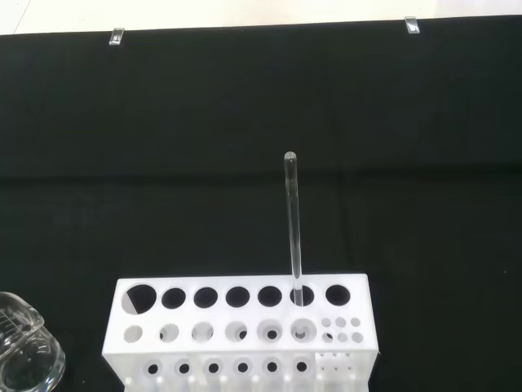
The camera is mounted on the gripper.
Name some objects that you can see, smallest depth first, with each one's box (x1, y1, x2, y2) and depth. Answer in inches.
1. glass stirring rod: [285, 152, 303, 306]; 12.7 in
2. white plastic test tube rack: [103, 274, 378, 392]; 16.8 in
3. clear glass beaker: [0, 292, 65, 392]; 18.7 in
4. clear plastic clip: [405, 16, 420, 33]; 33.4 in
5. clear plastic clip: [109, 28, 125, 46]; 33.8 in

